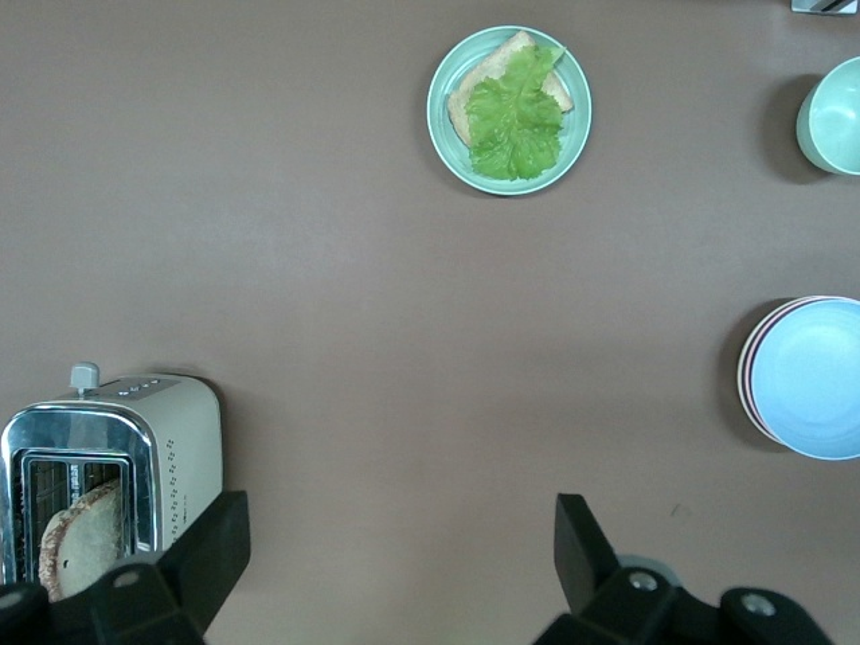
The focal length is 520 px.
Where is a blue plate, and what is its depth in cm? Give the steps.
Position in the image: (809, 378)
Edge pixels: (805, 305), (805, 454)
Size in the image = 454 - 305 = 149 px
True size: about 18.9 cm
Distance from the camera = focal length * true size / size in the image = 520 * 18.9 / 149 = 66.0 cm
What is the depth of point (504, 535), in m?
0.69
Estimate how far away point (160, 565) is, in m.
0.12
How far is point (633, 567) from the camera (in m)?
0.11
